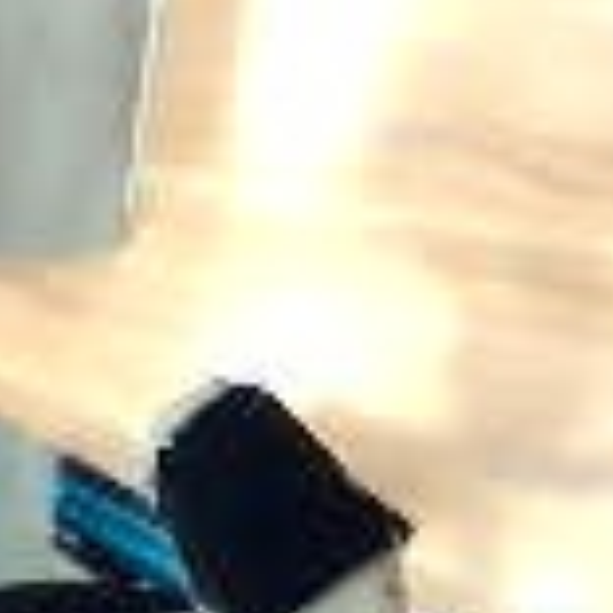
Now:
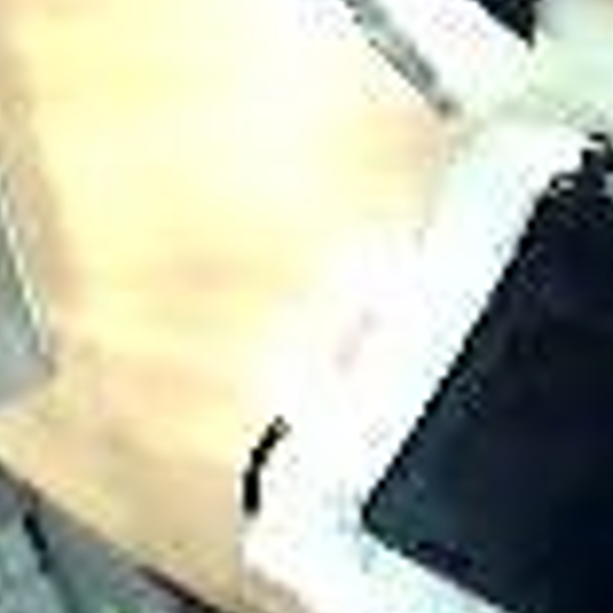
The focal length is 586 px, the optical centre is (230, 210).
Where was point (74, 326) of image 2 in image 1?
[185, 185]
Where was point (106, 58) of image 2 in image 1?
out of view
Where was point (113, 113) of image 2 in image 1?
out of view
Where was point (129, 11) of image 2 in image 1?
out of view
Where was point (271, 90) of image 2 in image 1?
out of view
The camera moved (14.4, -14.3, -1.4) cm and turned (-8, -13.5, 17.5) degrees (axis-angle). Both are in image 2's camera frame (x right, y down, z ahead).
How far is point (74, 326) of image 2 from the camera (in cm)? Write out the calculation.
In image 1: (185, 185)
Lens distortion: small
Without the rotation = (185, 185) rotated by (8, 13.5, -17.5) degrees = (304, 96)
Disparity in x = 304 - 74 = 230 px
Pixels from centre = 304 - 230 = 74 px
Depth = (focal length * move right - pixels from centre * move ahead) / disparity = (586 * 14.4 - 74 * (-1.4)) / 230 = (8438.4 - (-103.6)) / 230 = 8542 / 230 = 37.1 cm
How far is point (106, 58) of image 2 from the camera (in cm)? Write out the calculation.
In image 1: out of view, so can't triangulate
Depth by eye ~ 26.2 cm
